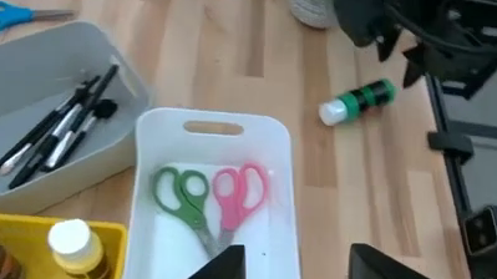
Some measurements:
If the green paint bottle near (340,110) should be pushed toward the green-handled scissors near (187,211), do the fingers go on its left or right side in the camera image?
right
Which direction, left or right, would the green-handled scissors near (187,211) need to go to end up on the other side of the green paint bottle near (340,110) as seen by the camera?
right
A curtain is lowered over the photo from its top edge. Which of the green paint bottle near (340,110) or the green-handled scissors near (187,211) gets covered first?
the green paint bottle
